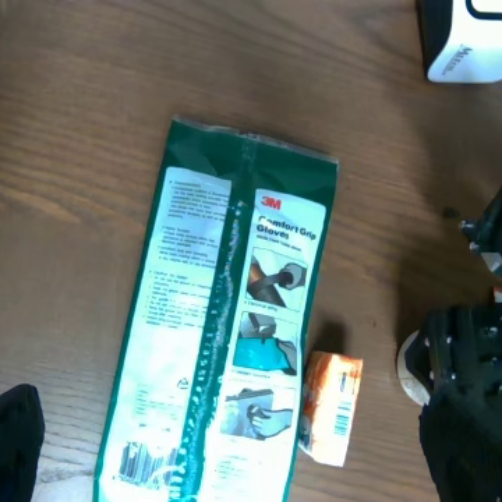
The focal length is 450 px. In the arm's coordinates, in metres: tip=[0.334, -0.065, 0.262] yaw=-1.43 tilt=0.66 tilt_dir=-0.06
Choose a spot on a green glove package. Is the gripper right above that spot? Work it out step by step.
Green glove package: pixel (200, 437)
Going straight down, the gripper lands at: (177, 359)
Offset right in the image ≈ 0.018 m
Offset up in the image ≈ -0.052 m
Image right, in the arm's axes = (cos(yaw), sin(yaw)) = (cos(-1.43), sin(-1.43)) = (0.140, -0.990)
Image up, in the arm's axes = (-sin(yaw), cos(yaw)) = (0.990, 0.140)
Move = offset right × image right + offset up × image up = 0.018 × (0.140, -0.990) + (-0.052) × (0.990, 0.140) = (-0.049, -0.025) m
Target = tip + move = (0.334, -0.065) + (-0.049, -0.025) = (0.285, -0.090) m
Length of the move = √((-0.049)² + (-0.025)²) = 0.055 m
Lined up (within 0.02 m)? 0.055 ≥ 0.02, so no
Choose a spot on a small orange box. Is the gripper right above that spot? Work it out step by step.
Small orange box: pixel (332, 382)
Going straight down, the gripper lands at: (177, 359)
Offset right in the image ≈ 0.110 m
Offset up in the image ≈ -0.016 m
Image right, in the arm's axes = (cos(yaw), sin(yaw)) = (cos(-1.43), sin(-1.43)) = (0.140, -0.990)
Image up, in the arm's axes = (-sin(yaw), cos(yaw)) = (0.990, 0.140)
Move = offset right × image right + offset up × image up = 0.110 × (0.140, -0.990) + (-0.016) × (0.990, 0.140) = (0.000, -0.111) m
Target = tip + move = (0.334, -0.065) + (0.000, -0.111) = (0.334, -0.176) m
Length of the move = √(0.000² + (-0.111)²) = 0.111 m
Lined up (within 0.02 m)? 0.111 ≥ 0.02, so no
